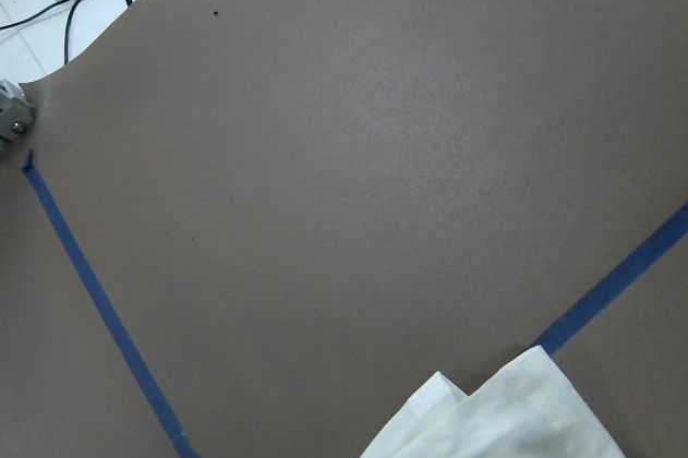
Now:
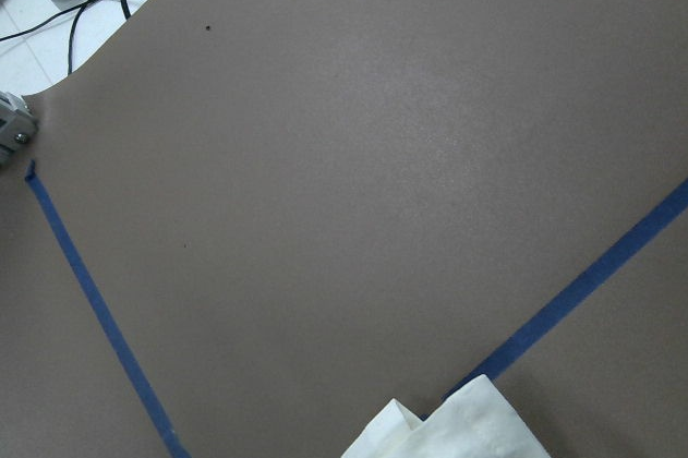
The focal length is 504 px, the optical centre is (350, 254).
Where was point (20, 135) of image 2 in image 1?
[16, 125]
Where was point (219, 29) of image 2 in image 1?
[227, 15]
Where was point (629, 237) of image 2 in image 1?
[669, 226]
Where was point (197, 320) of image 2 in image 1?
[208, 316]
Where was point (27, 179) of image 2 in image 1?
[24, 170]
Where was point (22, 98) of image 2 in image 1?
[19, 86]
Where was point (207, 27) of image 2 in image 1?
[215, 13]
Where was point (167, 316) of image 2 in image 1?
[175, 312]
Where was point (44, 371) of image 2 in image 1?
[43, 371]
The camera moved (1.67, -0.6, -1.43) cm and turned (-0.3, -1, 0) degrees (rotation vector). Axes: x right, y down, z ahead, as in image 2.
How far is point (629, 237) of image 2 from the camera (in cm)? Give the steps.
Match in image 1: (669, 226)
Lens distortion: small
Without the rotation = (669, 226) rotated by (0.3, 1, 0) degrees = (682, 223)
Parallax in x = 682 - 629 = 53 px
Pixels from centre = 682 - 350 = 332 px
Depth = (focal length * move right - pixels from centre * move ahead) / parallax = (504 * 1.67 - 332 * (-1.43)) / 53 = (841.68 - (-474.76)) / 53 = 1316.44 / 53 = 24.8 cm
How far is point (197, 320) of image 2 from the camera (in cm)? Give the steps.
Match in image 1: (208, 316)
Lens distortion: small
Without the rotation = (208, 316) rotated by (0.3, 1, 0) degrees = (218, 313)
Parallax in x = 218 - 197 = 21 px
Pixels from centre = 218 - 350 = -132 px
Depth = (focal length * move right - pixels from centre * move ahead) / parallax = (504 * 1.67 - (-132) * (-1.43)) / 21 = (841.68 - 188.76) / 21 = 652.92 / 21 = 31.1 cm
